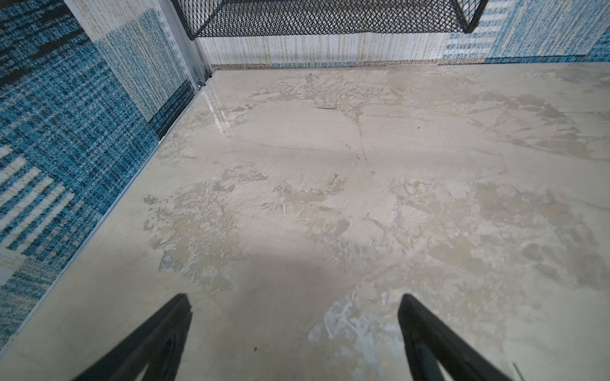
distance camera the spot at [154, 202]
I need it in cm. Around 22.9 centimetres.
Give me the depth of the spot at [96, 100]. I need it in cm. Roughly 25.1 centimetres.
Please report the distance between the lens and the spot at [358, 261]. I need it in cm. Approximately 16.7 centimetres.
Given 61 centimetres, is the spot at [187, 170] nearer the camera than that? Yes
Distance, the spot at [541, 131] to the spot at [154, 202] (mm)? 416 millimetres or so.
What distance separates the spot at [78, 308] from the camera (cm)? 17.0 centimetres.
